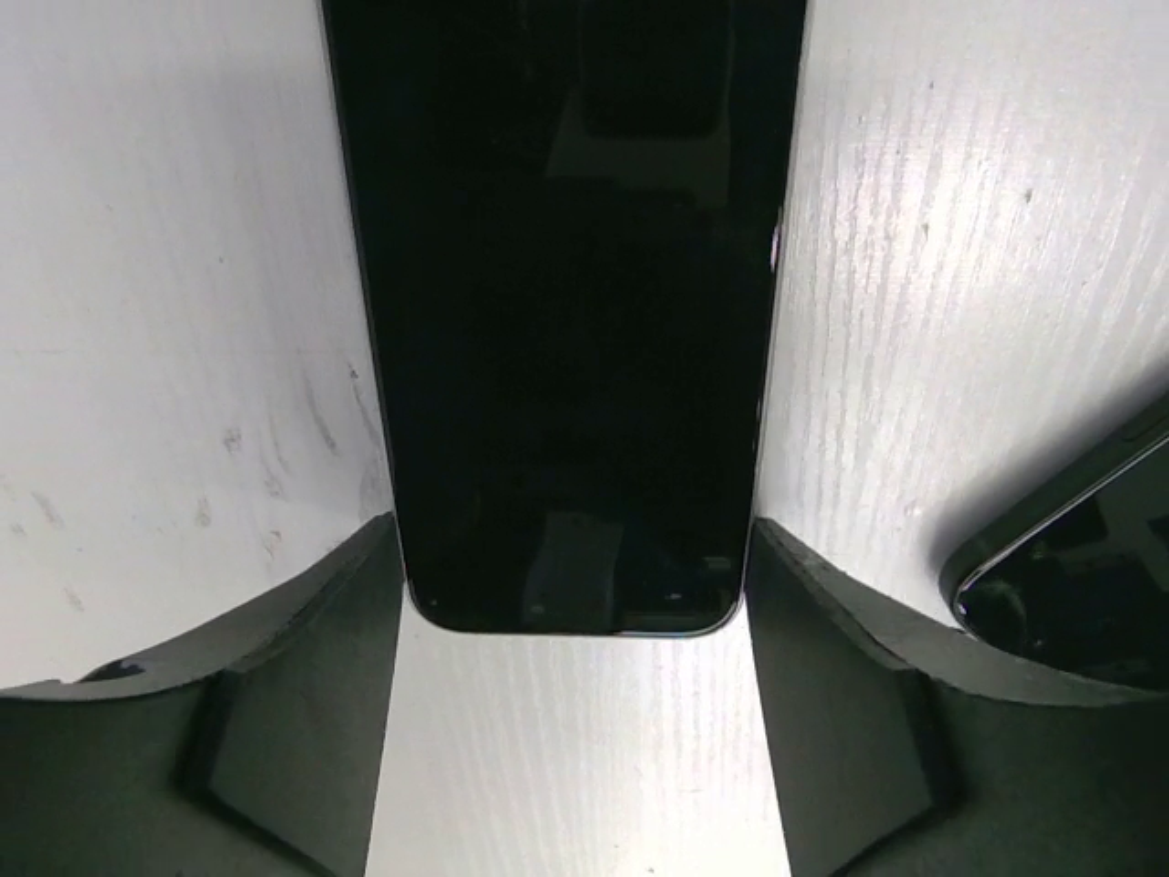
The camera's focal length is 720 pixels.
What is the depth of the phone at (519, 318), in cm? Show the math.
True size ≈ 6.9 cm
Edges: (368, 318), (771, 318)
Apparent size = 771 − 368 = 403 px
Distance = focal length × true size ÷ apparent size = 720 × 6.9 ÷ 403 = 12.3 cm
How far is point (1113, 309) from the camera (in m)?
0.126
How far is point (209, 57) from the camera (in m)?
0.114
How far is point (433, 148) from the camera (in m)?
0.109
